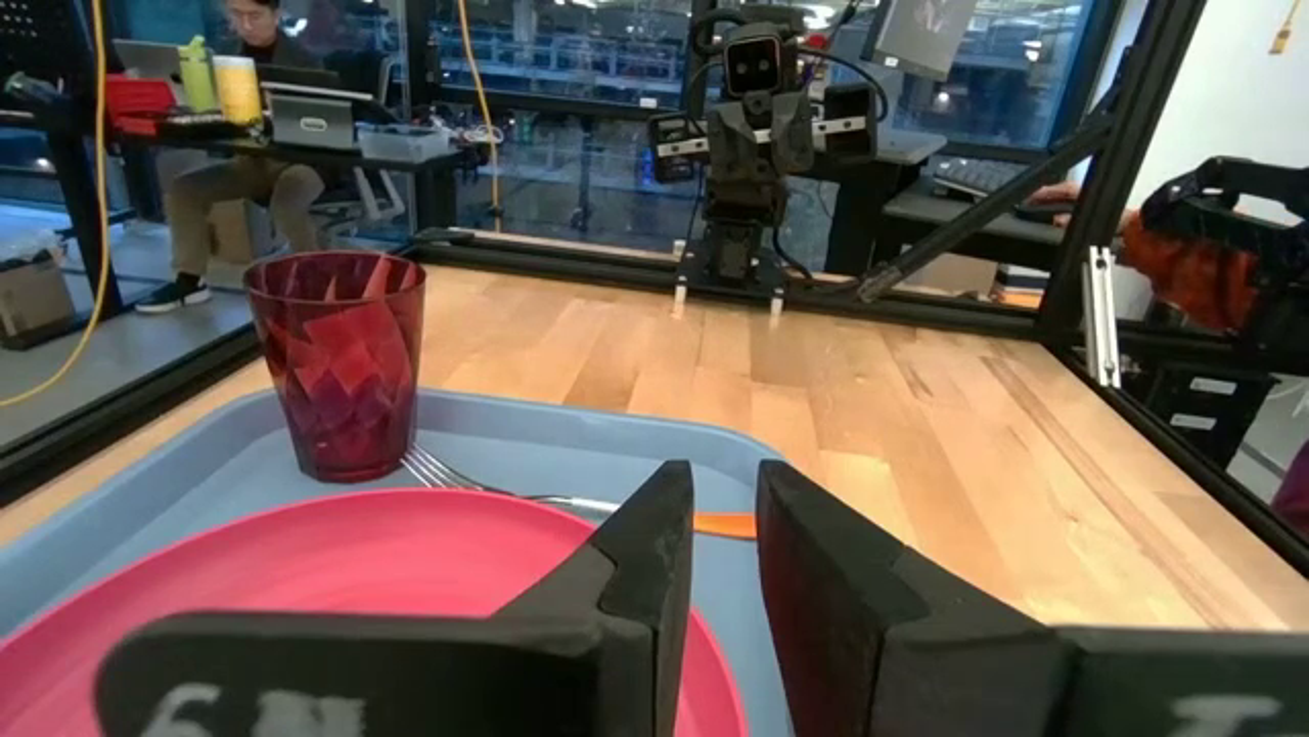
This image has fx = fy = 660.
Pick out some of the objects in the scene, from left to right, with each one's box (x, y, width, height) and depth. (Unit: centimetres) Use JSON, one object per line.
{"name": "pink plate", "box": [0, 489, 747, 248], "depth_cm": 29.3}
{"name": "blue tray", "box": [0, 391, 792, 346], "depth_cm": 37.6}
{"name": "cardboard box", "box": [0, 258, 76, 86], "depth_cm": 238.7}
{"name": "laptop", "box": [112, 39, 74, 61], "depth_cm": 219.9}
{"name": "cardboard box", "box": [209, 201, 65, 63], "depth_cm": 286.5}
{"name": "yellow container", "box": [213, 55, 49, 70], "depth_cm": 201.4}
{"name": "red plastic cup", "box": [245, 252, 180, 231], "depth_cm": 32.7}
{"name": "black keyboard", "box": [933, 158, 92, 41], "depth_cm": 121.6}

